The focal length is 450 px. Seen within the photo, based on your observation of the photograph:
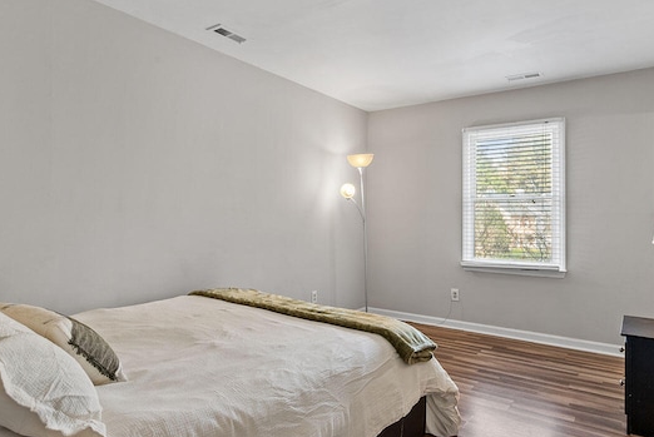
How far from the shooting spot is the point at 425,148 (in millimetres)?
4947

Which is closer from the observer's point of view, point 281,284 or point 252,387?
point 252,387

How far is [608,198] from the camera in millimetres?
4042

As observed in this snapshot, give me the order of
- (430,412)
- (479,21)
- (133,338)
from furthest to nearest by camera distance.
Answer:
(479,21)
(430,412)
(133,338)

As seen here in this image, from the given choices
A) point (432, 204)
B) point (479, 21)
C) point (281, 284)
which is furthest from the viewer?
point (432, 204)

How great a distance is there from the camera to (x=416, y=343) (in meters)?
2.30

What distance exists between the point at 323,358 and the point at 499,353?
2597 mm

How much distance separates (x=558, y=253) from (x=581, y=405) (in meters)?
1.68

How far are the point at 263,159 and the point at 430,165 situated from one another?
1.95 m

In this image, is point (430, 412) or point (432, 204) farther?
point (432, 204)

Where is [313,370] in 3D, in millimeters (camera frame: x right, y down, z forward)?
(-54, 595, 1783)

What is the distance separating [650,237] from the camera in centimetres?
389

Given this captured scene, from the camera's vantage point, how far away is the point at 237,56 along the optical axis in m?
3.56

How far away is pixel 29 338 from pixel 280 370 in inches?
35.0

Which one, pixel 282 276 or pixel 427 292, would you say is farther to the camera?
pixel 427 292

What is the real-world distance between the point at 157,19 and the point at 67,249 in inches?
61.5

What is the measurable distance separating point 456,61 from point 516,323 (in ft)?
8.27

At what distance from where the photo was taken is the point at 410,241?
16.6ft

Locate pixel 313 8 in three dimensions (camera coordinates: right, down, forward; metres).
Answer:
(-0.08, -1.27, 2.74)

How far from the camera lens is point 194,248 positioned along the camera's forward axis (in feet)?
10.8

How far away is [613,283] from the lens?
4.04m

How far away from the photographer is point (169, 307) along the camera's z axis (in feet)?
8.75

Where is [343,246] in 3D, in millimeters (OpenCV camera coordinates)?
(177, 300, 4939)
